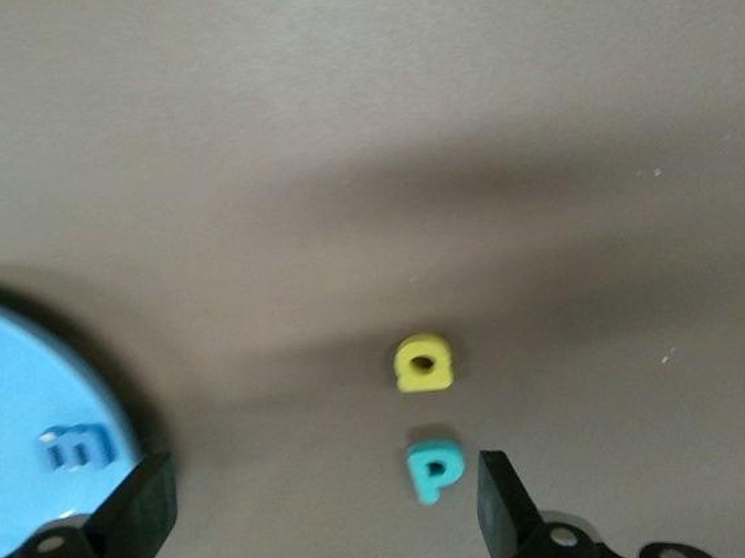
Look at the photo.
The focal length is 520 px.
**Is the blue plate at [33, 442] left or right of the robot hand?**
Left.

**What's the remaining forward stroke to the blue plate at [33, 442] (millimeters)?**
Around 104 mm.

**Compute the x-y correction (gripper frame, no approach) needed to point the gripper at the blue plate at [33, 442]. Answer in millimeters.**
164 mm left, 40 mm down.

